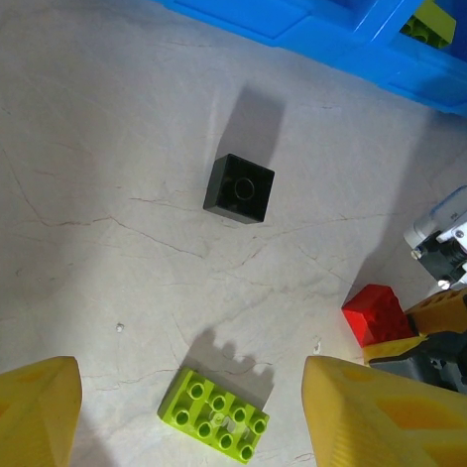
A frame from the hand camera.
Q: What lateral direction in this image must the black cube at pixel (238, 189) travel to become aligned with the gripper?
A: Left.
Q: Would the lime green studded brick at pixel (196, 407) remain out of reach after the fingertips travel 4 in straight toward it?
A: Yes.
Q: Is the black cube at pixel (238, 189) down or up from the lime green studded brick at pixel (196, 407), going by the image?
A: Up.
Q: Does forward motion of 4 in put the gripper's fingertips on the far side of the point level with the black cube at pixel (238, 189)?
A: No.
